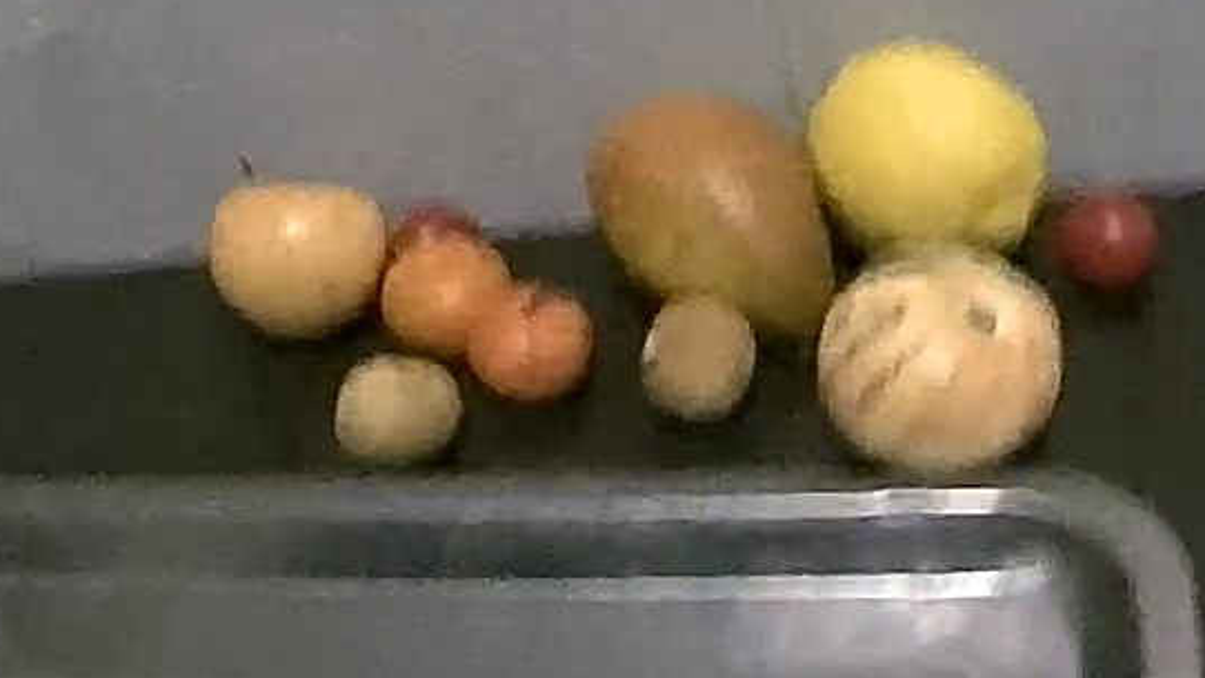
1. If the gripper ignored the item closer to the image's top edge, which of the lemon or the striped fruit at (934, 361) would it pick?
the striped fruit
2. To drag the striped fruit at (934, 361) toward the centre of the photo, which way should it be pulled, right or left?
left
